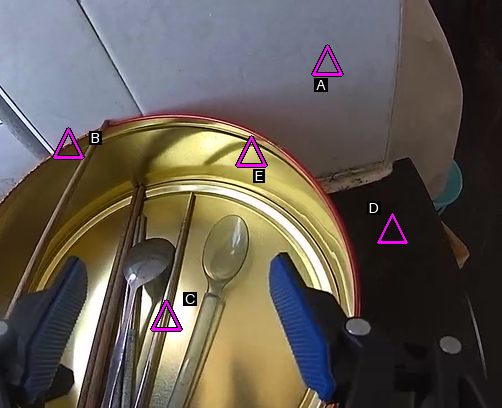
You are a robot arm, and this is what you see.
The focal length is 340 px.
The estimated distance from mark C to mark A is 0.211 m.
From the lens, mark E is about 0.224 m away.
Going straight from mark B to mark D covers 0.296 m.
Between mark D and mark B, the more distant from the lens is mark D.
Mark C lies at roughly 0.230 m from the camera.
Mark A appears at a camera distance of 0.216 m.
